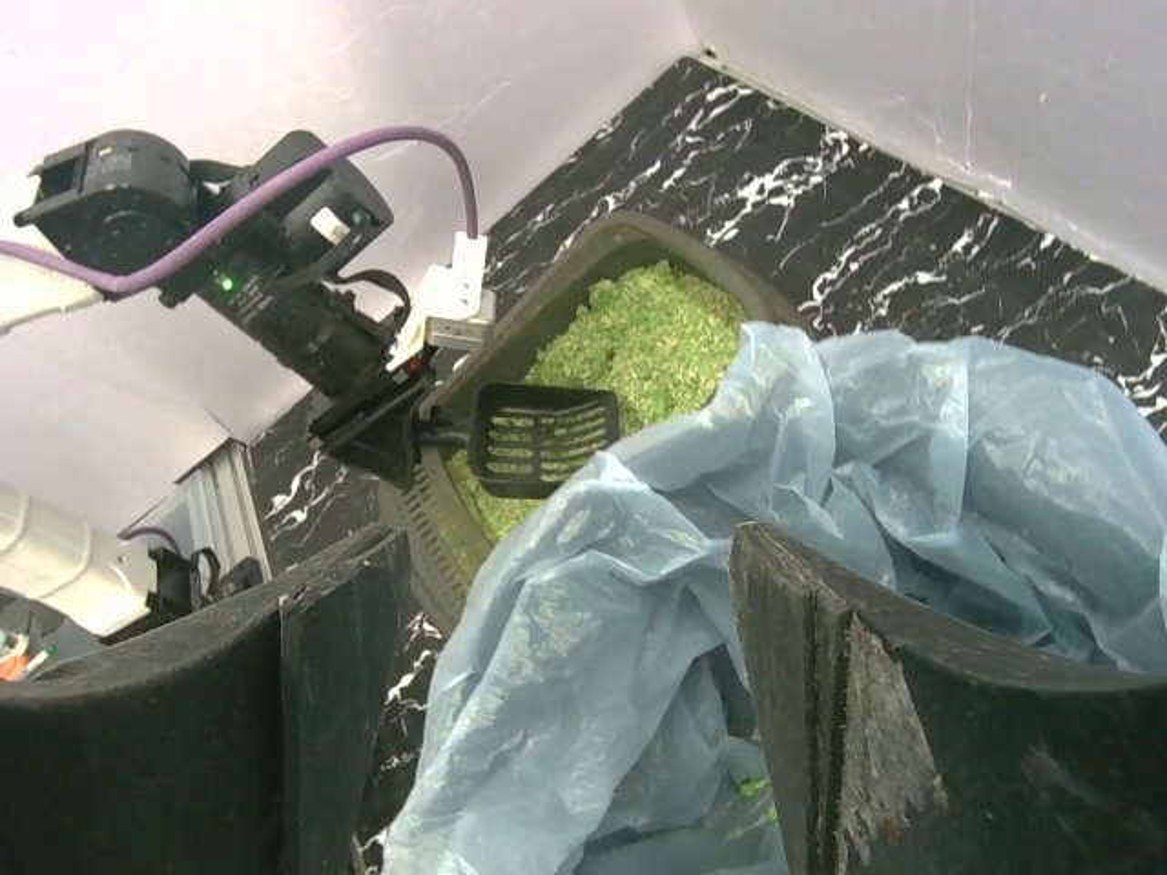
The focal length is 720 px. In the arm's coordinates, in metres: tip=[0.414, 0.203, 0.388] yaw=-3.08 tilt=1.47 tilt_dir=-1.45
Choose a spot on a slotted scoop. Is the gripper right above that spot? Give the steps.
Slotted scoop: pixel (533, 436)
Spot straight below the gripper: (839, 767)
Gap right in the image ≈ -0.172 m
Gap up in the image ≈ 0.243 m
Image right, in the arm's axes = (cos(yaw), sin(yaw)) = (cos(-3.08), sin(-3.08)) = (-0.998, -0.062)
Image up, in the arm's axes = (-sin(yaw), cos(yaw)) = (0.062, -0.998)
Move = gap right · image right + gap up · image up = -0.172 · (-0.998, -0.062) + 0.243 · (0.062, -0.998) = (0.187, -0.232) m
Goal = tip + move = (0.414, 0.203) + (0.187, -0.232) = (0.601, -0.029) m
Length of the move = √(0.187² + (-0.232)²) = 0.298 m
Lined up (within 0.02 m)? 0.298 ≥ 0.02, so no
